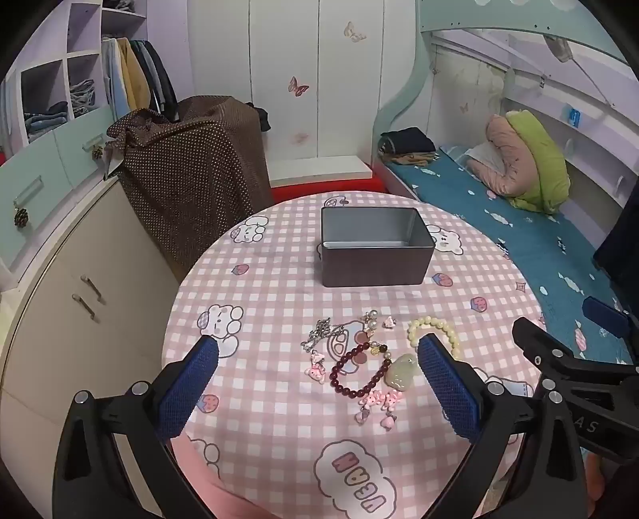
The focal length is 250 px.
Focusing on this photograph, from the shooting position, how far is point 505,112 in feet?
4.252

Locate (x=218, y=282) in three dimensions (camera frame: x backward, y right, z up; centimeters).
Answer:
(-34.3, -15.1, -2.1)

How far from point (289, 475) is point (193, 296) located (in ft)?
0.883

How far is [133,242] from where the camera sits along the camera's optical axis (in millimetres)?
761

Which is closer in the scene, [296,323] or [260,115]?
[296,323]

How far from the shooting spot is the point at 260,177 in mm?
1077

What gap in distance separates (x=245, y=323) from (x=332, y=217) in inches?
7.66

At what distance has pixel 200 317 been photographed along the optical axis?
0.298m

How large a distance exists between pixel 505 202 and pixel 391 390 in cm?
142.3

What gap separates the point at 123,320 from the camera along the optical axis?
62.8 centimetres

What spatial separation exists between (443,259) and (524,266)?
0.721 meters

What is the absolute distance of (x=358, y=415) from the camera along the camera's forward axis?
0.209 m

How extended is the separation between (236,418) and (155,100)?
1349mm

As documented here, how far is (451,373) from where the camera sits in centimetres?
7.6

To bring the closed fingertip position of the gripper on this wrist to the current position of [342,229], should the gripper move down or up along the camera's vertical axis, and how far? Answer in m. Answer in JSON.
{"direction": "up", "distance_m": 0.094}

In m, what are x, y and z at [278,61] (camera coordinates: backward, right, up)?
(-1.051, -0.251, 1.200)

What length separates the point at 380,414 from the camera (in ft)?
0.692

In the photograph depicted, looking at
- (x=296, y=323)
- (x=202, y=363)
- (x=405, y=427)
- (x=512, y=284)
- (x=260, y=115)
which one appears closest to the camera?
(x=202, y=363)

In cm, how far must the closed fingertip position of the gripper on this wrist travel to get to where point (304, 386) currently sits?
13.9

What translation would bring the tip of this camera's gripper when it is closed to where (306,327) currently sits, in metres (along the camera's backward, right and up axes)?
(-0.158, -0.018, -0.037)

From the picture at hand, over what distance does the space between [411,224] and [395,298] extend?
126mm

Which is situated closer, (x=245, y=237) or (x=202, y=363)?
(x=202, y=363)

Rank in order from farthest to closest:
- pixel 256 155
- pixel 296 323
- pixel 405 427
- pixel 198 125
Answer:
pixel 256 155 → pixel 198 125 → pixel 296 323 → pixel 405 427

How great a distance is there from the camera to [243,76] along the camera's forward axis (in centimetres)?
107.4

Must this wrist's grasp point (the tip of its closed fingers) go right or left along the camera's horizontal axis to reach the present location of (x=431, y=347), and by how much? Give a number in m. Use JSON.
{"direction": "right", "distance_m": 0.048}

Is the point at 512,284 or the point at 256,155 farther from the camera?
the point at 256,155

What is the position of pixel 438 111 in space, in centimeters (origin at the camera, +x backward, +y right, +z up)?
(-137.1, 84.6, 112.4)
